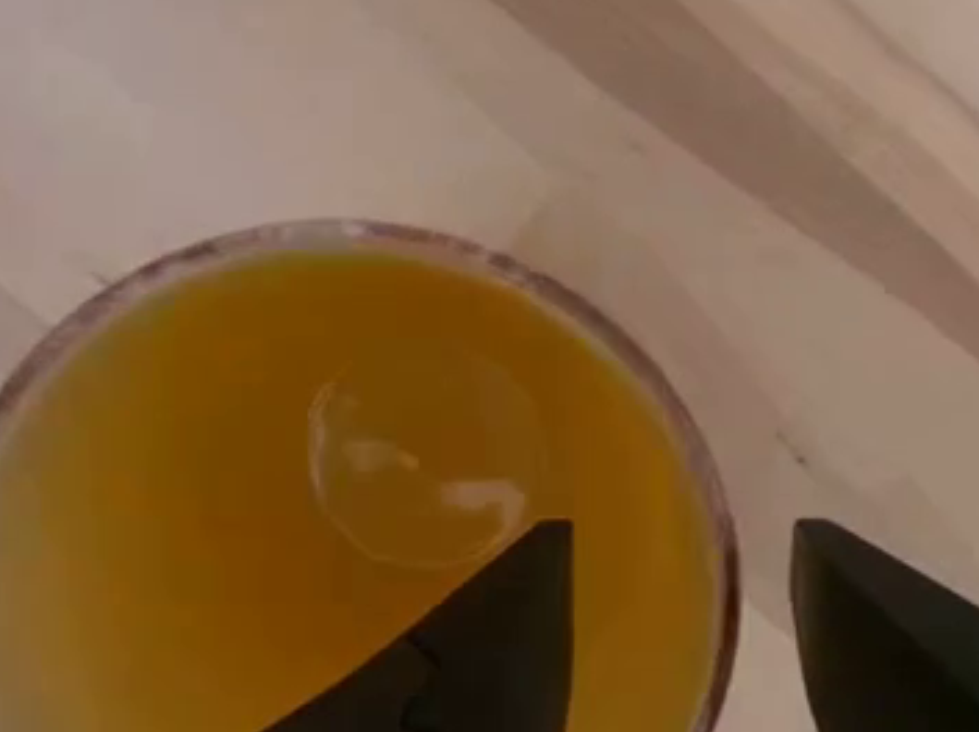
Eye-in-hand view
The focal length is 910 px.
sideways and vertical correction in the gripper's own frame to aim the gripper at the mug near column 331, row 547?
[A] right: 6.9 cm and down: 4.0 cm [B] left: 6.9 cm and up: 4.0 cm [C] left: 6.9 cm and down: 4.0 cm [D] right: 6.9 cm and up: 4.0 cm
[C]
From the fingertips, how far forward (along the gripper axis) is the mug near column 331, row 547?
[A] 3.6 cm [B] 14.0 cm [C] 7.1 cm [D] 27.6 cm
[C]
